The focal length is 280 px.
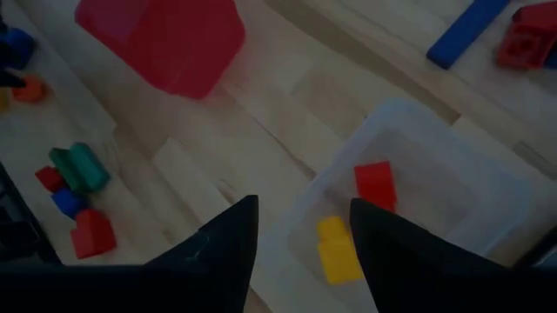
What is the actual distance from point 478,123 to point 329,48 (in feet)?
0.552

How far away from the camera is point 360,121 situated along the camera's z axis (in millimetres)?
298

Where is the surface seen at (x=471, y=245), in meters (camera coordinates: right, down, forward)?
(0.174, 0.080, 0.258)

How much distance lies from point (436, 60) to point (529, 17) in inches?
3.17

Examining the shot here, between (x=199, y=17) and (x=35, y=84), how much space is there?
29.1 cm

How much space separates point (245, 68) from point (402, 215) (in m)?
0.241

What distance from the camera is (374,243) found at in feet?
0.278

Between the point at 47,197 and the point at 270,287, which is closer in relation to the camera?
the point at 270,287

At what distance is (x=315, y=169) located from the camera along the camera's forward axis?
30.7cm

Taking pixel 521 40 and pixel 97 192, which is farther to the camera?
pixel 97 192

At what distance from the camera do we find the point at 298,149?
12.38 inches

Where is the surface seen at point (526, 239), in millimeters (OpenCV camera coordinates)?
(216, 71, 247)

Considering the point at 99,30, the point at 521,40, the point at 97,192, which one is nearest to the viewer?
the point at 521,40

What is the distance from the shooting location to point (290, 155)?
0.316 metres

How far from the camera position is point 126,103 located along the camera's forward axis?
15.41 inches

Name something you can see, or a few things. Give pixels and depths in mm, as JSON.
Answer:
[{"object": "yellow block", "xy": [335, 249], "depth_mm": 259}, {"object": "red block", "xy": [374, 184], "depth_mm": 253}]

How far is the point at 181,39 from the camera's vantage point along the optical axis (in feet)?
1.227

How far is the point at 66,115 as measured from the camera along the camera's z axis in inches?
16.64
